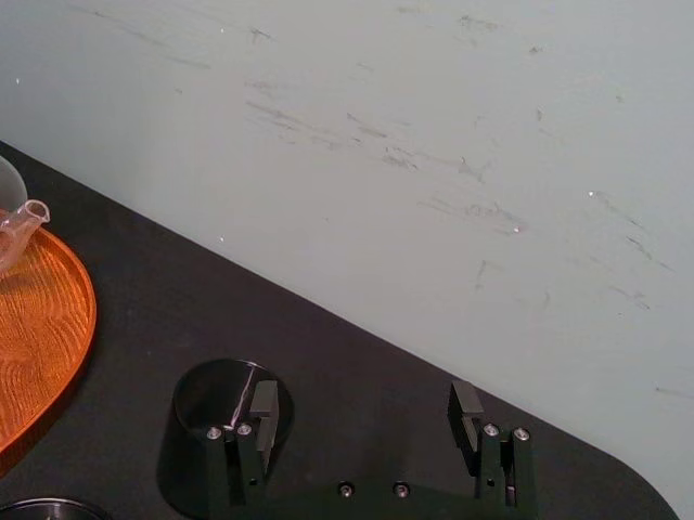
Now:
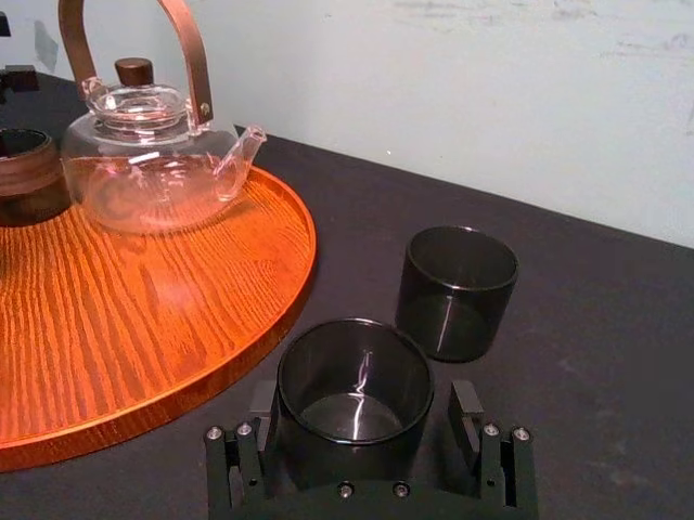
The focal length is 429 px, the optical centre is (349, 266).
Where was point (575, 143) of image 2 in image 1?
[392, 272]
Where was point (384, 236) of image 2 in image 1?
[183, 342]
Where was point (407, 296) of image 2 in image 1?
[168, 440]
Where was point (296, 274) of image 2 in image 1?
[51, 386]
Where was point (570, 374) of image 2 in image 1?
out of view
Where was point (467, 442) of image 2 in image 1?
on the gripper
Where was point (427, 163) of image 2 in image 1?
[258, 259]
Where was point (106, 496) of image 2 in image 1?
out of view
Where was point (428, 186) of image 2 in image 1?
[253, 285]
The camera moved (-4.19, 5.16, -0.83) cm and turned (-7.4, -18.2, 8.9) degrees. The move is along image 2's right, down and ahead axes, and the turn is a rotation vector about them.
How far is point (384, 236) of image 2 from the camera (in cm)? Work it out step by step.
Match in image 1: (183, 342)
Lens distortion: small
Without the rotation = (183, 342) rotated by (7.4, 18.2, -8.9) degrees = (336, 295)
Shift in y = 295 − 236 = 59 px
Pixels from centre = 295 − 266 = 29 px
Depth = (focal length × move down − pixels from centre × move ahead) / shift = (429 × 5.16 − 29 × (-0.83)) / 59 = (2213.64 − (-24.07)) / 59 = 2237.71 / 59 = 37.9 cm
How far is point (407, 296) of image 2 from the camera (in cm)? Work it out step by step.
Match in image 1: (168, 440)
Lens distortion: small
Without the rotation = (168, 440) rotated by (7.4, 18.2, -8.9) degrees = (339, 382)
Shift in y = 382 − 296 = 86 px
Pixels from centre = 382 − 266 = 116 px
Depth = (focal length × move down − pixels from centre × move ahead) / shift = (429 × 5.16 − 116 × (-0.83)) / 86 = (2213.64 − (-96.28)) / 86 = 2309.92 / 86 = 26.9 cm
